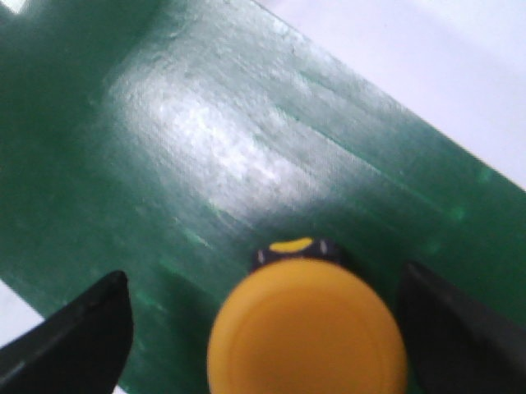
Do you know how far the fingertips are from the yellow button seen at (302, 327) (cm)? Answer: around 3 cm
